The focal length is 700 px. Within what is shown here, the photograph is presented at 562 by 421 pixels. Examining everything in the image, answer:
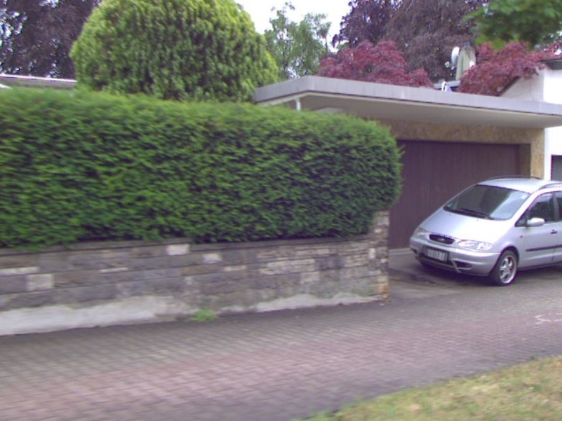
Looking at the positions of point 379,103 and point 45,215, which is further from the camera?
point 379,103

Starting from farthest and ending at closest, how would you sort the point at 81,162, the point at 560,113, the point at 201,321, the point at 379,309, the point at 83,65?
the point at 560,113, the point at 83,65, the point at 379,309, the point at 201,321, the point at 81,162

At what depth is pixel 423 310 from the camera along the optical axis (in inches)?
350

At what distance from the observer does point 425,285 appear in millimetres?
11469

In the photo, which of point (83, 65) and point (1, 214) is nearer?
point (1, 214)

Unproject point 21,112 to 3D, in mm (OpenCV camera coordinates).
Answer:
(-2481, -903, 6684)

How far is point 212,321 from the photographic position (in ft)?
25.2

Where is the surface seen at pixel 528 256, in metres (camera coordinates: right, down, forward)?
(4.37, 0.77, 12.24)

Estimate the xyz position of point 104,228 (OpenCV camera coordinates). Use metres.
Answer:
(-1.89, 0.19, 7.52)

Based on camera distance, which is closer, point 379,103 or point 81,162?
point 81,162

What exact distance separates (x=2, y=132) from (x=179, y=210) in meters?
2.05

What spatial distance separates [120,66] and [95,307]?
5803mm

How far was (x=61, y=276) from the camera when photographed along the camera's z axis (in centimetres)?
703

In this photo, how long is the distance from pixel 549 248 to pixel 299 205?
615 centimetres

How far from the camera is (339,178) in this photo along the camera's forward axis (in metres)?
9.12

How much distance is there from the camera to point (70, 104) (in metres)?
7.17

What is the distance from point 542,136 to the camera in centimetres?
1682

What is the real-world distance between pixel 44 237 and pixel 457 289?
6.59 m

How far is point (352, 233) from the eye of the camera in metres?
9.48

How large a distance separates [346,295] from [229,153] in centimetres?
272

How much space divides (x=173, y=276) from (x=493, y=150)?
10.6 metres

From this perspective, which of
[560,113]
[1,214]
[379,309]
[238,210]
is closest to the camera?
[1,214]

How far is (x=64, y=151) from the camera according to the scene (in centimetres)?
692
